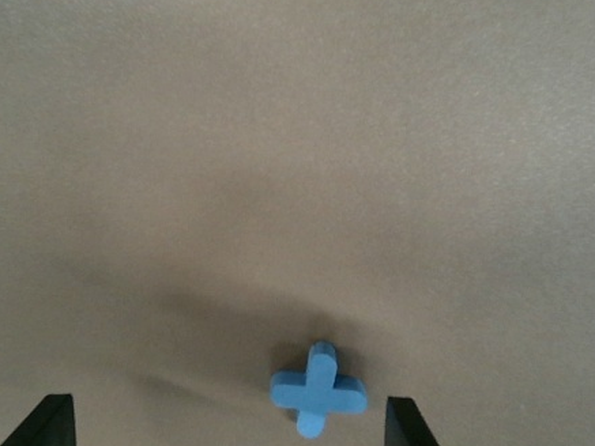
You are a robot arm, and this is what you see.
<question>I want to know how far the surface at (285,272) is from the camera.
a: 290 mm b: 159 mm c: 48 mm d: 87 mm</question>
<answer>b: 159 mm</answer>
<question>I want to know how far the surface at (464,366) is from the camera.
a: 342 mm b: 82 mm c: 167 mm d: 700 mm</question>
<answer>c: 167 mm</answer>
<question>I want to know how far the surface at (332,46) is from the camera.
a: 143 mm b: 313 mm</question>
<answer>a: 143 mm</answer>
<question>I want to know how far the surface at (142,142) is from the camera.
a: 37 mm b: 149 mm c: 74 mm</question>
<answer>b: 149 mm</answer>
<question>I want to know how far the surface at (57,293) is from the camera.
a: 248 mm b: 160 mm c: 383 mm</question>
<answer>b: 160 mm</answer>
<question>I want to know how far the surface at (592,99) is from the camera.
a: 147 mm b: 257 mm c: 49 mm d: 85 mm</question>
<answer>a: 147 mm</answer>
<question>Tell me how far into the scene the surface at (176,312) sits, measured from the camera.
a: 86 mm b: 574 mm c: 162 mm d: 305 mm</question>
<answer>c: 162 mm</answer>
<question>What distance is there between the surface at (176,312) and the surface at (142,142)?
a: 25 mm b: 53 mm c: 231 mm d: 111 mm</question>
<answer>b: 53 mm</answer>
